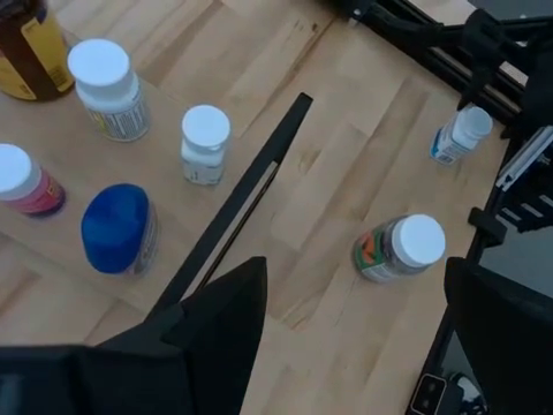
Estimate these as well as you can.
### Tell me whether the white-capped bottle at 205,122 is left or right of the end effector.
left

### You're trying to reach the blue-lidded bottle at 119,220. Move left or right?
left

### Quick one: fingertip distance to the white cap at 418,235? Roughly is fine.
roughly 10 inches

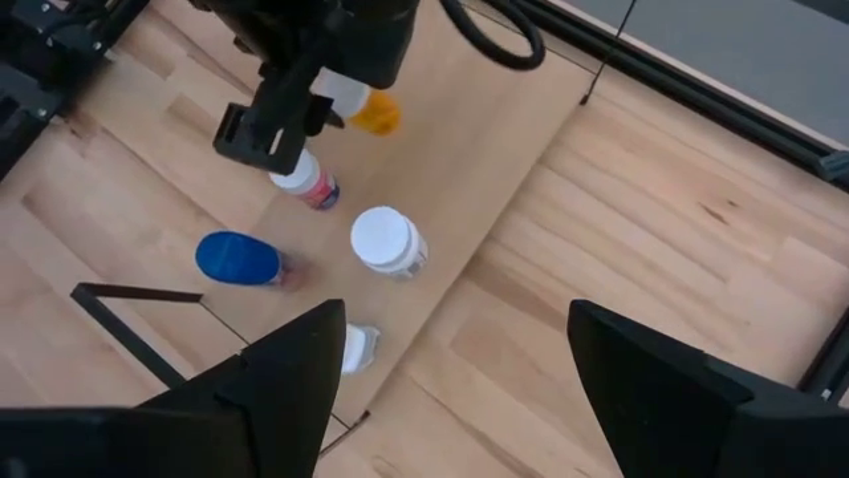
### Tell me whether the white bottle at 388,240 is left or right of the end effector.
left

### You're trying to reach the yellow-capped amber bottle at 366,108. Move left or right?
left

